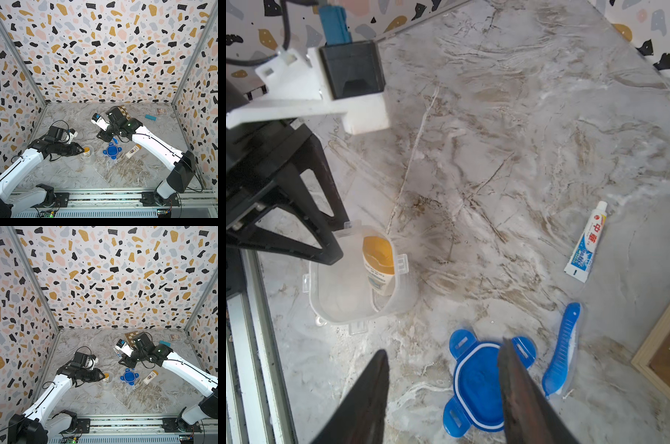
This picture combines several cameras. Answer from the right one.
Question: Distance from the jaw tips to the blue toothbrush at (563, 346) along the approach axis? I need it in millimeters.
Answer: 140 millimeters

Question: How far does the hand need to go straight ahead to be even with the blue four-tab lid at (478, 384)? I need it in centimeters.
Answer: 12.2 centimeters

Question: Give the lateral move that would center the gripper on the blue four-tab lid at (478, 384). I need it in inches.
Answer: right: 1.5 inches

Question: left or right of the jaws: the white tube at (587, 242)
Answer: right

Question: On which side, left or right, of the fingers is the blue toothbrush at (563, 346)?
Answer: right

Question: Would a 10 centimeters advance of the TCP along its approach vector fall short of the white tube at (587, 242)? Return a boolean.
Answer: true

